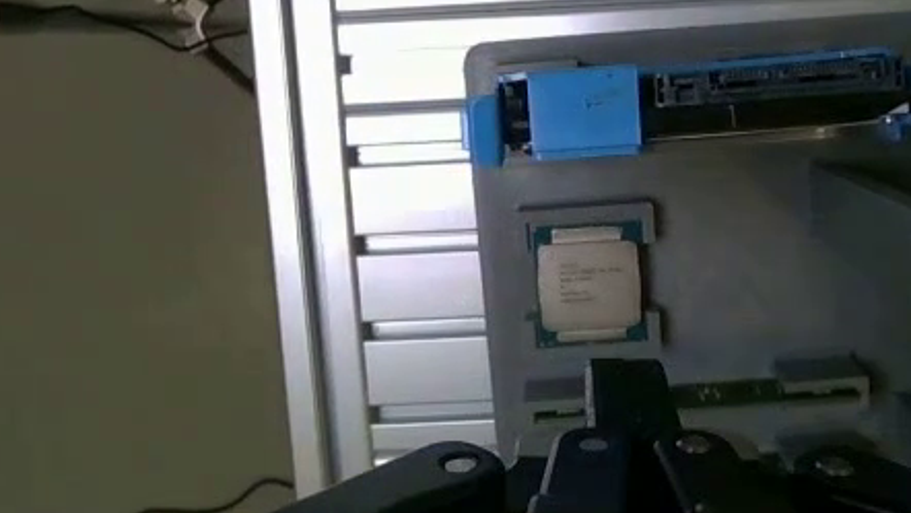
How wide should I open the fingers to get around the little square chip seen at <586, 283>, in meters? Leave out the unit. 0.041
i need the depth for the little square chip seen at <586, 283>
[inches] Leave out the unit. 13.1
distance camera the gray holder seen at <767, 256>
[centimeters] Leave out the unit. 34.6
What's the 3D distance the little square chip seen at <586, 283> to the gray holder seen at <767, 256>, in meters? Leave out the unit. 0.080
